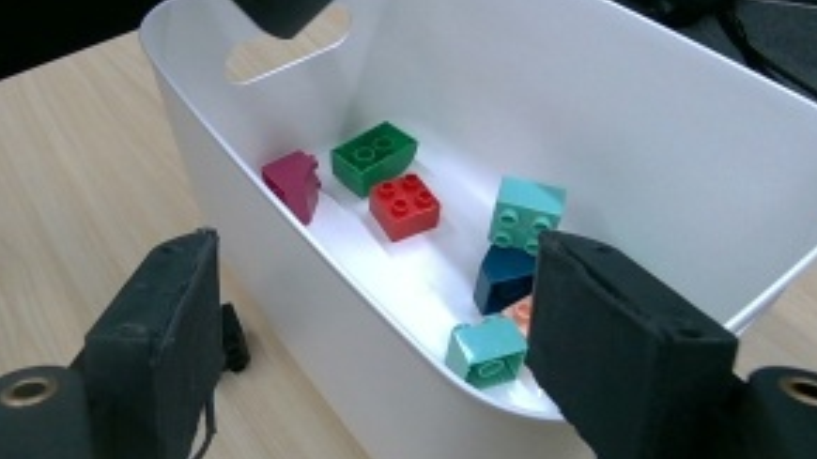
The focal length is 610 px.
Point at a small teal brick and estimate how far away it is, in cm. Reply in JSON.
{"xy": [488, 344], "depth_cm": 28.6}
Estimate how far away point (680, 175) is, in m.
0.27
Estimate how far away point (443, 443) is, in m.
0.18
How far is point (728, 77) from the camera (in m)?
0.24
